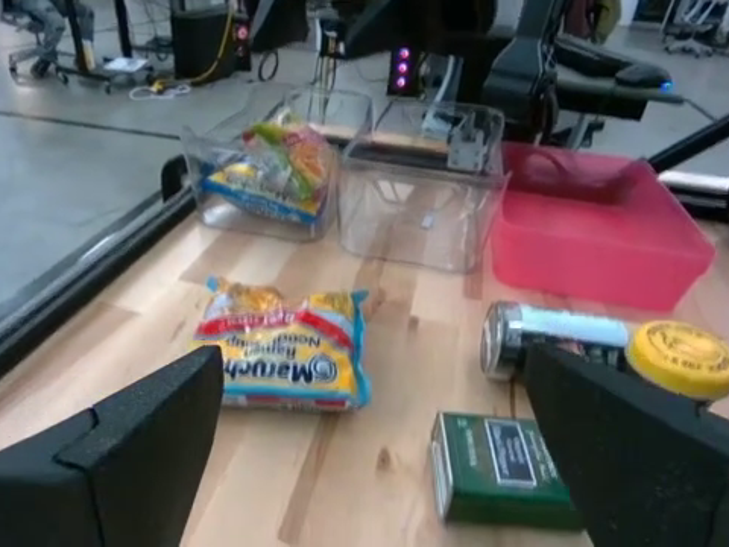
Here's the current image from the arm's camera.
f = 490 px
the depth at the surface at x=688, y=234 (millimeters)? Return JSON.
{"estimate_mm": 491}
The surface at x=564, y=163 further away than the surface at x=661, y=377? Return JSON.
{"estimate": true}
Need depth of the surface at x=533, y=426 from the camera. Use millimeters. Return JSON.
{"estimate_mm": 306}
